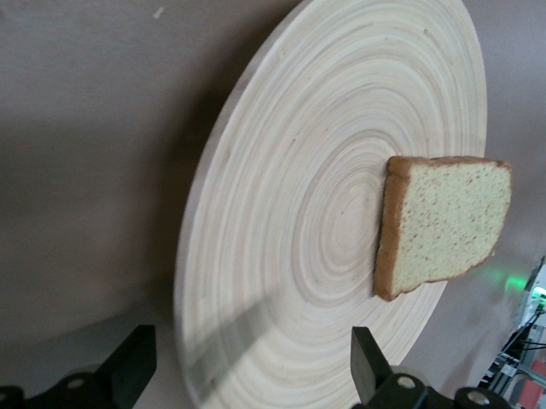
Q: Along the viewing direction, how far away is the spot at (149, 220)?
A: About 0.146 m.
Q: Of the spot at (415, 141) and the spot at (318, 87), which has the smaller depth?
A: The spot at (318, 87).
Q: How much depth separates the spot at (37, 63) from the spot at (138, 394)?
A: About 0.027 m.
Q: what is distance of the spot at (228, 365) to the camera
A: About 0.157 m.
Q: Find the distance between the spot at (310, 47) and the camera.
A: About 0.135 m.
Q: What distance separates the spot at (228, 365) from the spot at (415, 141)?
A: About 0.206 m.
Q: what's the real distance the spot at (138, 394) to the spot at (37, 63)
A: About 0.127 m.
